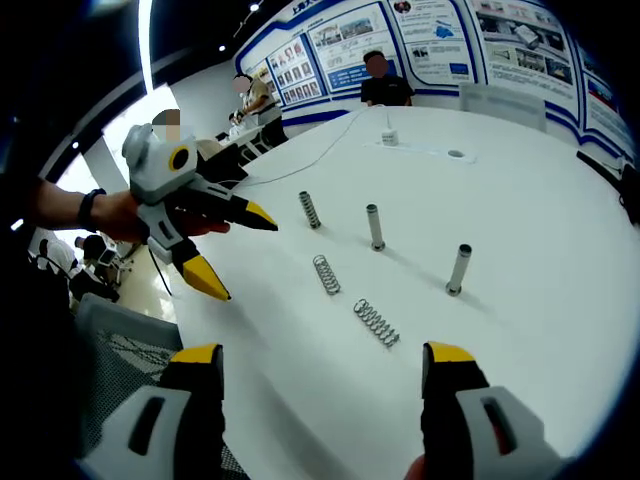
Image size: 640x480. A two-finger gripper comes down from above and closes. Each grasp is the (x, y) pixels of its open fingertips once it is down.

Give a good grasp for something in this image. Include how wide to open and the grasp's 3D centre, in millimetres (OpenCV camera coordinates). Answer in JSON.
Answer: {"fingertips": [[346, 296], [413, 352]], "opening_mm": 87, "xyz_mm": [48, 67, 176]}

